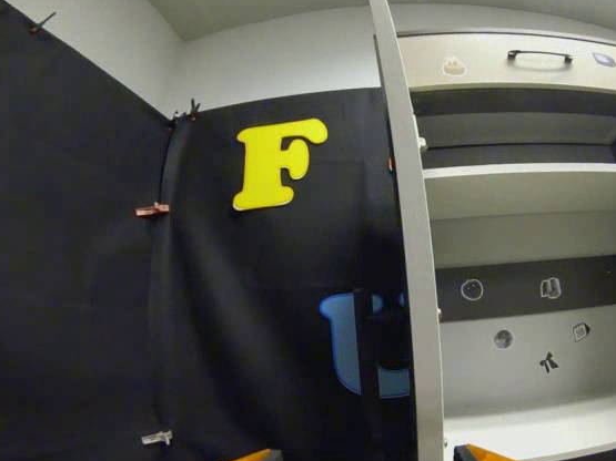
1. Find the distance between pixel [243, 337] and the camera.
33.9 in
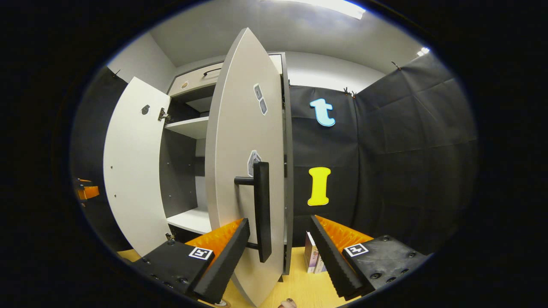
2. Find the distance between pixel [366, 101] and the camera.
34.4 in
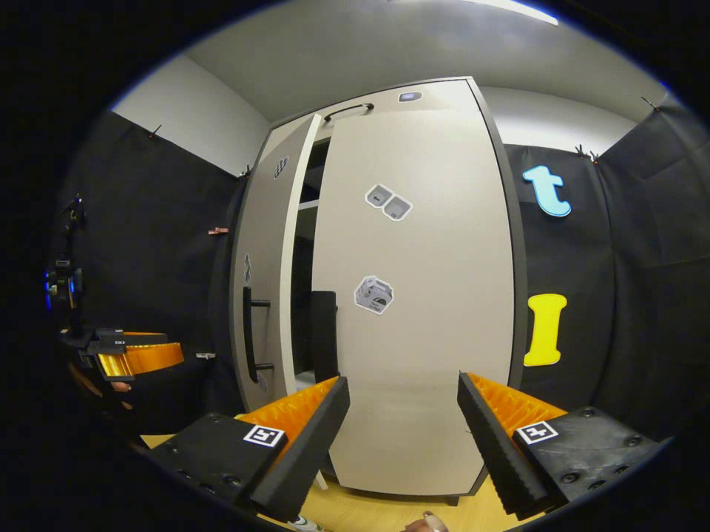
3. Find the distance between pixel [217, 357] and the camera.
35.2 in
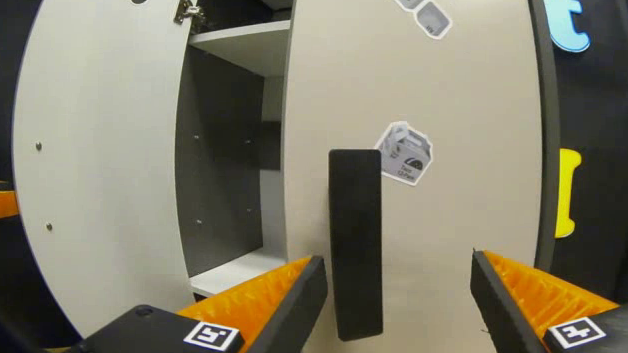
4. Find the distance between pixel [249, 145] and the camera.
26.0 in
